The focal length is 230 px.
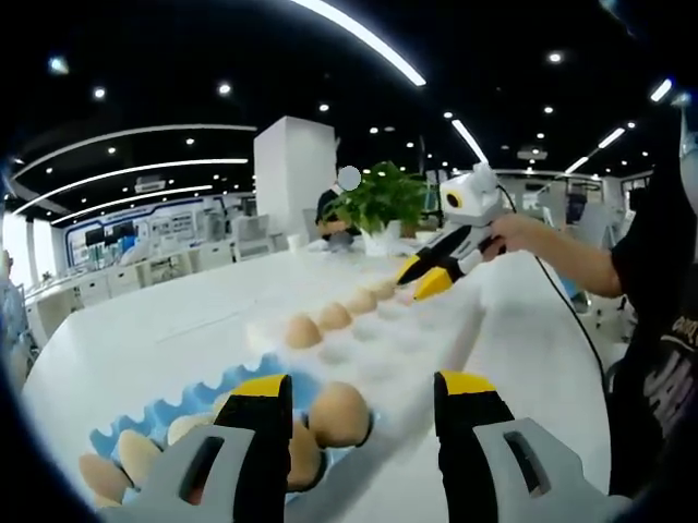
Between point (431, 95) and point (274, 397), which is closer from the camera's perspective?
point (274, 397)

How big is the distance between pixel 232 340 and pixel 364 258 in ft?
1.893

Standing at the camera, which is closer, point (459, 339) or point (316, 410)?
point (316, 410)

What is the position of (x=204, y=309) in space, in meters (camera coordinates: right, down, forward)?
(-0.339, 0.095, 0.427)

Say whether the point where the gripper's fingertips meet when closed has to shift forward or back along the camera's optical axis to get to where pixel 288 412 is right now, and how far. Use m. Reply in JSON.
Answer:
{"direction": "back", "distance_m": 0.040}

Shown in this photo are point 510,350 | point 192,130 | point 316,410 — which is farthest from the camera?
point 192,130

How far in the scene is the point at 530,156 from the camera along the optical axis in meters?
4.462

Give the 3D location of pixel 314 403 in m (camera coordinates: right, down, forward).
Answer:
(-0.029, 0.093, 0.136)

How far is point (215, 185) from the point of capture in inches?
201.66

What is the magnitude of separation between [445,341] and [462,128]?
491.5 cm

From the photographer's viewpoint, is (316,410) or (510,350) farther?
(510,350)

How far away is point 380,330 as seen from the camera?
0.264m

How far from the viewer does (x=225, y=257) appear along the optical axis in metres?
2.409

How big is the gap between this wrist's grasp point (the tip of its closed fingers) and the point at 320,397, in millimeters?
47

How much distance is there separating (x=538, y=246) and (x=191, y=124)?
4.333 m

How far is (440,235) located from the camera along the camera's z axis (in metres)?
0.332

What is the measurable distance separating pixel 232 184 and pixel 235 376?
6.397 metres

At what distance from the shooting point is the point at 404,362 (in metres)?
0.201

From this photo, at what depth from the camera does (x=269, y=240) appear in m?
2.954

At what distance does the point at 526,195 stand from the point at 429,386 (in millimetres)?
6649

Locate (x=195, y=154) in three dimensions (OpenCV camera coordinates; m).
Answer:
(-3.463, -2.421, 3.623)

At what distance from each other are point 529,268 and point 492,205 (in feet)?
1.347

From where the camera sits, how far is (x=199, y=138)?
3146 millimetres

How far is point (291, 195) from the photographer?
3154 mm

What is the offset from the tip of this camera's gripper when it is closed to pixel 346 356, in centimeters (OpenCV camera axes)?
(-0.9, 3.7, 9.1)

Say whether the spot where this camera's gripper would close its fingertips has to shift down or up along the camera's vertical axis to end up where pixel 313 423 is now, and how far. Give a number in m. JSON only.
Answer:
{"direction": "down", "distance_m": 0.050}

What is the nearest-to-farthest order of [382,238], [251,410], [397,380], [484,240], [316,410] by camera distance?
[251,410], [316,410], [397,380], [484,240], [382,238]
